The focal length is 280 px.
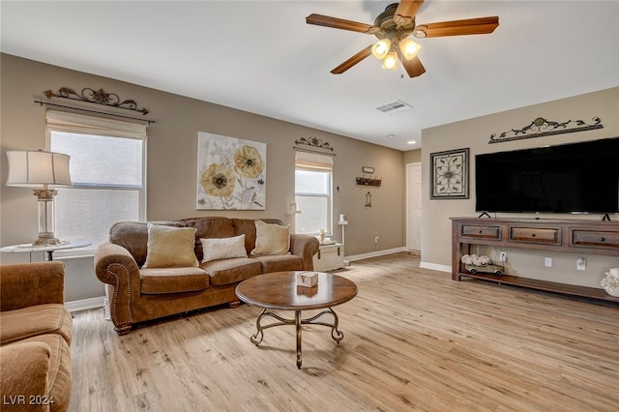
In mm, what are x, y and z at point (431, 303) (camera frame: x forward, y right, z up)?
(3113, 1381, -1097)

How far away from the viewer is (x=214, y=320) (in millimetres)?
2623

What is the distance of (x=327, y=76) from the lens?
9.84 ft

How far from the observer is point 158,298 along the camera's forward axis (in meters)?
2.46

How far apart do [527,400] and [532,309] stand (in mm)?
1784

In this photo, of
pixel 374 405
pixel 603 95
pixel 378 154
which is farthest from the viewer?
pixel 378 154

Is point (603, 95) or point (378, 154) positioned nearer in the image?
point (603, 95)

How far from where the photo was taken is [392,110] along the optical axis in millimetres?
4020

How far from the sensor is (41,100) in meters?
2.72

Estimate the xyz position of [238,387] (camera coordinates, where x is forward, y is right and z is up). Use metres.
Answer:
(1.65, -0.43, -1.09)

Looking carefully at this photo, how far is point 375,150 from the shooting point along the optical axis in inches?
242

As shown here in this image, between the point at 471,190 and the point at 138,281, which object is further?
the point at 471,190

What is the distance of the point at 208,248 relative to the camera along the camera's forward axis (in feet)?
10.5

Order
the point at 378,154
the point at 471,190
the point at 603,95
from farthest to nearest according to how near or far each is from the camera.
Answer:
the point at 378,154 > the point at 471,190 > the point at 603,95

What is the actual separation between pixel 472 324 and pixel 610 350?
2.95ft

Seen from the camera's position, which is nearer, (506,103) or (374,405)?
(374,405)

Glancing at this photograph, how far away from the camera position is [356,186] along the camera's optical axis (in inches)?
225

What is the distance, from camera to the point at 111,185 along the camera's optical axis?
3082 millimetres

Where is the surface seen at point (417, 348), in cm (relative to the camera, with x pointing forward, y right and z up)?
(211, 82, -109)

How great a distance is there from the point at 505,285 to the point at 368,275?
1.86 m

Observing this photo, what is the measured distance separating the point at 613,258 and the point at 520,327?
1.83 meters

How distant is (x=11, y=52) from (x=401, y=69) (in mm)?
3733

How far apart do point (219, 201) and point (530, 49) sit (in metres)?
3.75
